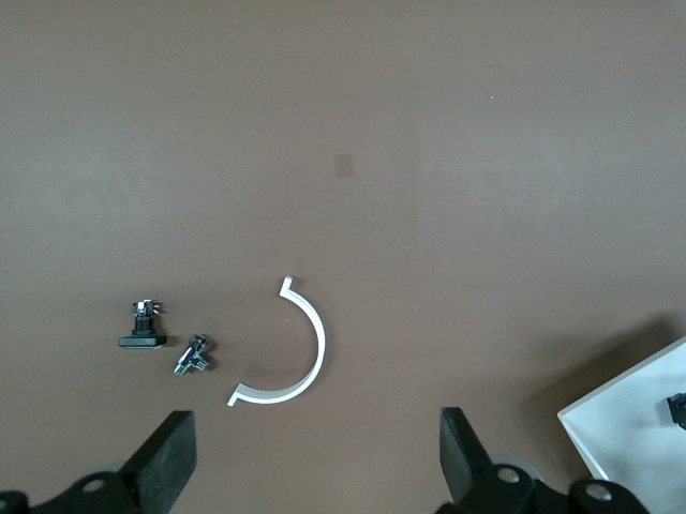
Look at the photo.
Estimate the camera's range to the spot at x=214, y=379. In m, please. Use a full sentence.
In this image, the depth of the spot at x=214, y=379 is roughly 0.580 m.
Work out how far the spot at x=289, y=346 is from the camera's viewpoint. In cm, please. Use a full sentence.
The spot at x=289, y=346 has a depth from the camera of 57.6 cm.
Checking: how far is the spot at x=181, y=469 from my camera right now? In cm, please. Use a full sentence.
Seen from the camera, the spot at x=181, y=469 lies at a depth of 13.8 cm.
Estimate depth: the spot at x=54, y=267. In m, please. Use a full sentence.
The camera sees the spot at x=54, y=267 at a depth of 0.565 m.
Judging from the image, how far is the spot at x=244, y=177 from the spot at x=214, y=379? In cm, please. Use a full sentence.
The direct distance between the spot at x=244, y=177 and the spot at x=214, y=379 works out to 28.4 cm.
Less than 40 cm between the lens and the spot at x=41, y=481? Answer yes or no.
no
